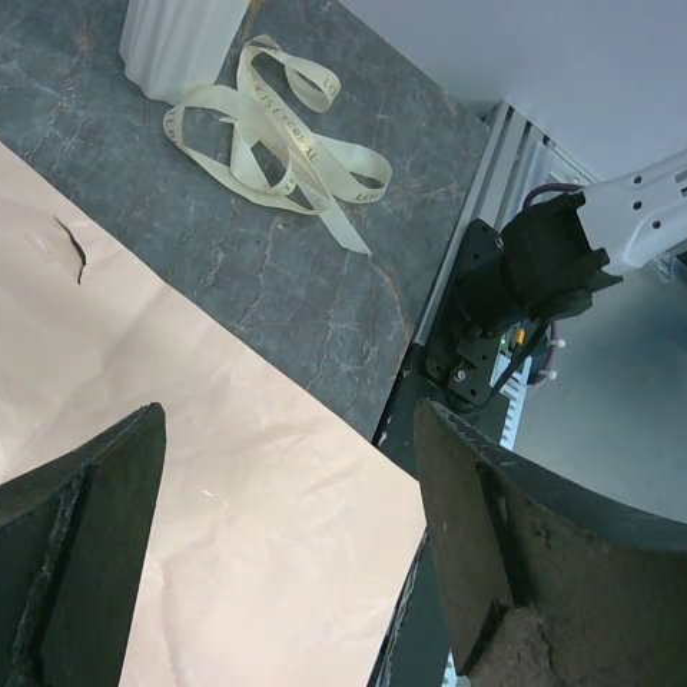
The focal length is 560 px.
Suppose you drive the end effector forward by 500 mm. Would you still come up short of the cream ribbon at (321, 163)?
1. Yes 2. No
2. No
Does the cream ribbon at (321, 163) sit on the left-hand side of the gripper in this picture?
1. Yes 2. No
2. No
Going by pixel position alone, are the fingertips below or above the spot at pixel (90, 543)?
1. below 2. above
2. above
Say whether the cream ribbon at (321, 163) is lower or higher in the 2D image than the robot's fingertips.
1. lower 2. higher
2. higher
